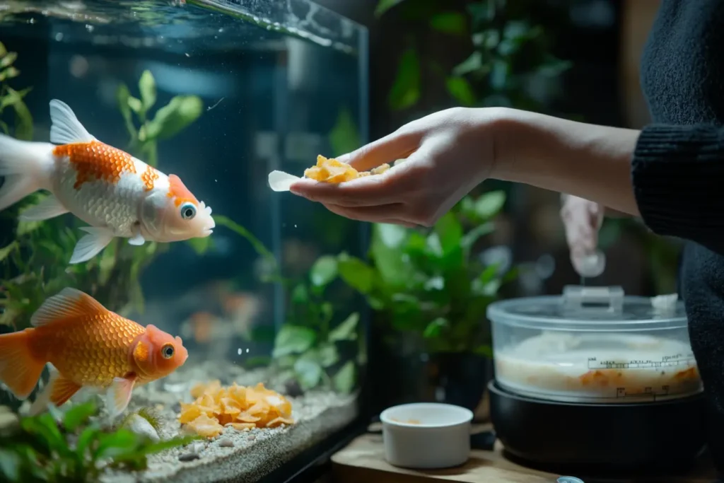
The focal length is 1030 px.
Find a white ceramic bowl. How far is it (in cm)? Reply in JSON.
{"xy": [426, 435], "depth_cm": 89.8}
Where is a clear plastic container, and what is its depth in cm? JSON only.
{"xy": [594, 347], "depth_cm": 91.3}
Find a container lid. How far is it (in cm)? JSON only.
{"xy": [590, 311], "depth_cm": 99.0}
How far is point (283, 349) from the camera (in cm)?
102.2
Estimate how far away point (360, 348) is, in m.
1.10
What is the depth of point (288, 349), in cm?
102.4
